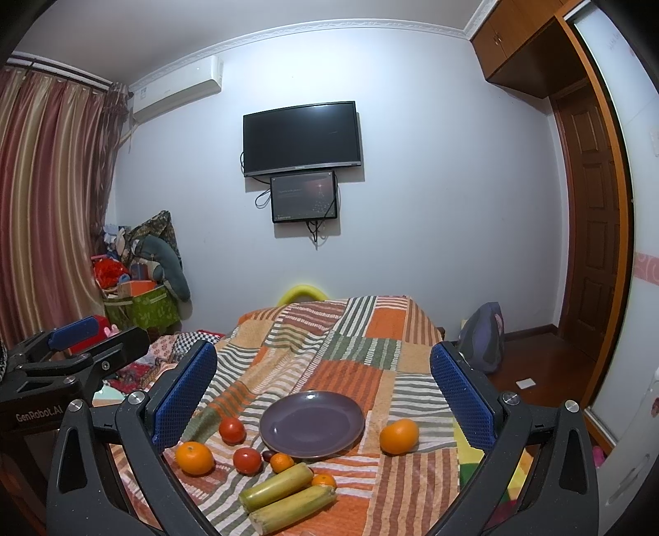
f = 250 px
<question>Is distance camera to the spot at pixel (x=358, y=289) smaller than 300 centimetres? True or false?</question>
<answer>true</answer>
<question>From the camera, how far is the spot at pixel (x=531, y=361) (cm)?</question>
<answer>125.6 centimetres</answer>
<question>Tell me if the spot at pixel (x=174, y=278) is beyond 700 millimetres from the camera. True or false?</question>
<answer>true</answer>
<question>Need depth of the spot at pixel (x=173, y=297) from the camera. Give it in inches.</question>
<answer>65.8 inches</answer>
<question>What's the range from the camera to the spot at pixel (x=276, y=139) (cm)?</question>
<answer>139.7 centimetres</answer>
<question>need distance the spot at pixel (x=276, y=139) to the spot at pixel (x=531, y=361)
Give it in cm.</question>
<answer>226.7 centimetres</answer>
